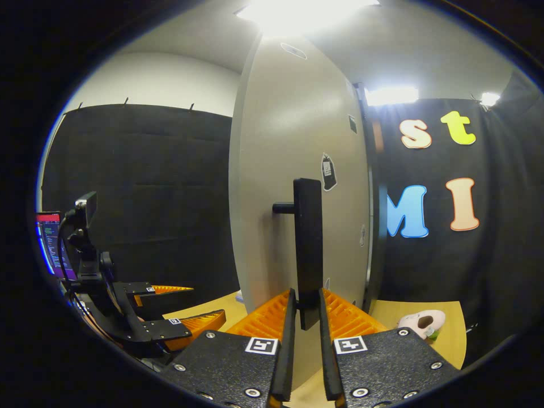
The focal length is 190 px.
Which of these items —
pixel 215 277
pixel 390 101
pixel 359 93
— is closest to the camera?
pixel 359 93

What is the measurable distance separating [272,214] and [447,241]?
36.29 inches

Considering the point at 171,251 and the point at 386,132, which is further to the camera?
the point at 386,132

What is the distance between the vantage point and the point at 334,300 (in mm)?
105

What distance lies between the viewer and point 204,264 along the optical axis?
26.49 inches

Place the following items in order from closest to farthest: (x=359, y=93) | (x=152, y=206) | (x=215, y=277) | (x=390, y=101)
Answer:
1. (x=359, y=93)
2. (x=152, y=206)
3. (x=215, y=277)
4. (x=390, y=101)

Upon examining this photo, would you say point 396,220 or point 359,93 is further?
point 396,220

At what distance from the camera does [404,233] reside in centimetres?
68.5

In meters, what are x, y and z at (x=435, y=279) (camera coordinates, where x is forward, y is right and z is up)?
(0.521, 0.764, -0.420)

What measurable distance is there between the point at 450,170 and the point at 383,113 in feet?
2.075

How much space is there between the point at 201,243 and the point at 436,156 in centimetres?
127.5

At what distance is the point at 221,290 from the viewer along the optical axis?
2.291 ft

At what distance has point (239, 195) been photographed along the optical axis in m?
0.115

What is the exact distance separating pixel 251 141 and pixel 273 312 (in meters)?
0.132

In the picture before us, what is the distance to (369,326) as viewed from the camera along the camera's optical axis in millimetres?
63

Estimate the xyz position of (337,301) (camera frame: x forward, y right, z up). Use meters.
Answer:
(0.101, 0.042, -0.076)

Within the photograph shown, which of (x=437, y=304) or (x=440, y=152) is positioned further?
(x=440, y=152)

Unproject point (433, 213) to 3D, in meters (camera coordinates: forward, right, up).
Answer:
(0.607, 0.766, -0.050)

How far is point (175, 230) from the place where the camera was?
60.9 cm

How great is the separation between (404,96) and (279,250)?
1.452 m

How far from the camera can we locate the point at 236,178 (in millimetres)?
116

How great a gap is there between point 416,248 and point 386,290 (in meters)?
0.291

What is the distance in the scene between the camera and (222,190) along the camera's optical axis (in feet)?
2.585
